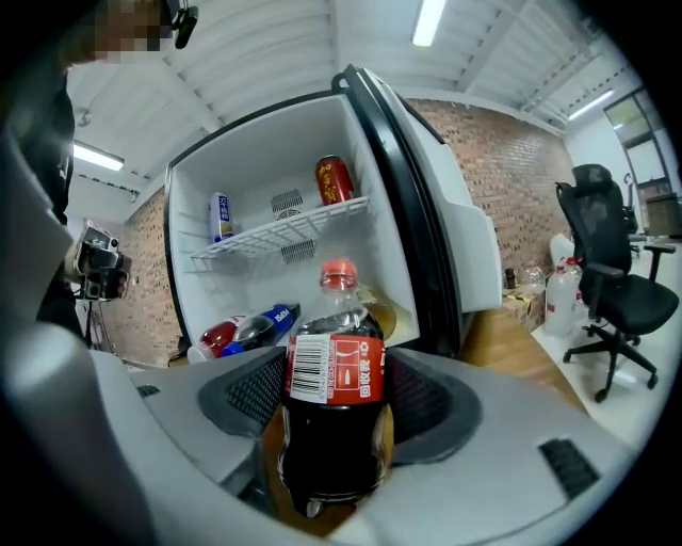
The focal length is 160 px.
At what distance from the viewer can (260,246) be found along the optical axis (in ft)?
1.18

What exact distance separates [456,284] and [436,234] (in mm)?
74

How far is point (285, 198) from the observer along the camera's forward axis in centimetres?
43.8

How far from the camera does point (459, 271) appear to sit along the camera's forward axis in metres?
0.19

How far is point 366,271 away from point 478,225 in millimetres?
285

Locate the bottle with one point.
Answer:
[331,428]

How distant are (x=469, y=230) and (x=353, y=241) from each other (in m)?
0.29

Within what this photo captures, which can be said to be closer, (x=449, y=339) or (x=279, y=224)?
(x=449, y=339)

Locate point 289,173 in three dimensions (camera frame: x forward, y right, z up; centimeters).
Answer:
(40.6, -14.8, 27.5)

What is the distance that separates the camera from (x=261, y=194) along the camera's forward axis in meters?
0.43

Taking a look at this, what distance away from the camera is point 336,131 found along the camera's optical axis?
0.29 metres

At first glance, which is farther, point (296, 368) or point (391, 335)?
point (391, 335)

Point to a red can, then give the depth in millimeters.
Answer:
(333, 180), 289 millimeters

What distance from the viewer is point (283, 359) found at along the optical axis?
0.08 m

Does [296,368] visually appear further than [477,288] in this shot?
No

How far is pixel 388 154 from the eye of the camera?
0.638ft

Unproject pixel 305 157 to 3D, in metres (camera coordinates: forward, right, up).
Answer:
(0.362, -0.093, 0.292)

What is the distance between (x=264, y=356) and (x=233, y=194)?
20.40 inches

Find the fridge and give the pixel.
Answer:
[278,161]

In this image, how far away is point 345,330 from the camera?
0.08 metres
